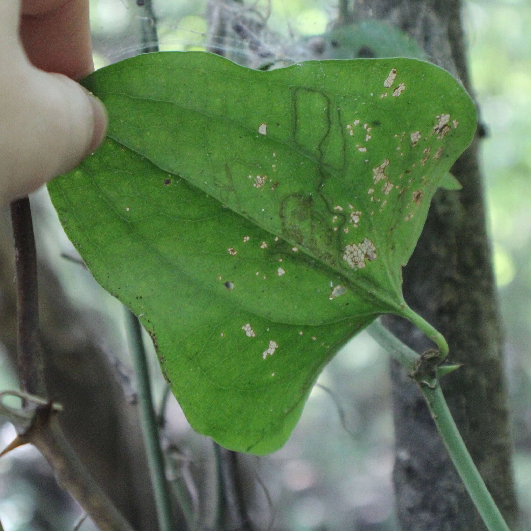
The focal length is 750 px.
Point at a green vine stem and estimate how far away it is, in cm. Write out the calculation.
Pixel: (427, 330)
Edges: (404, 307), (447, 355)
Span in pixels = √((447 − 404)² + (355 − 307)²) = 64 px
Real span ≈ 1.5 cm
Depth = focal length × real span ÷ span in pixels = 750 × 1.5 ÷ 64 = 17.6 cm
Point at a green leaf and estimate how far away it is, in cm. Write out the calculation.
Pixel: (259, 217)
Edges: (154, 342), (399, 58)
Span in pixels = √((399 − 154)² + (342 − 58)²) = 375 px
Real span ≈ 9.1 cm
Depth = focal length × real span ÷ span in pixels = 750 × 9.1 ÷ 375 = 18.2 cm
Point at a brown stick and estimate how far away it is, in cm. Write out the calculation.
Pixel: (27, 301)
Edges: (20, 199), (33, 393)
Span in pixels = √((33 − 20)² + (393 − 199)²) = 194 px
Real span ≈ 4.8 cm
Depth = focal length × real span ÷ span in pixels = 750 × 4.8 ÷ 194 = 18.6 cm
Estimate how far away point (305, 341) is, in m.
0.191
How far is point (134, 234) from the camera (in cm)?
18.2
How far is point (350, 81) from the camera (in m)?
0.173
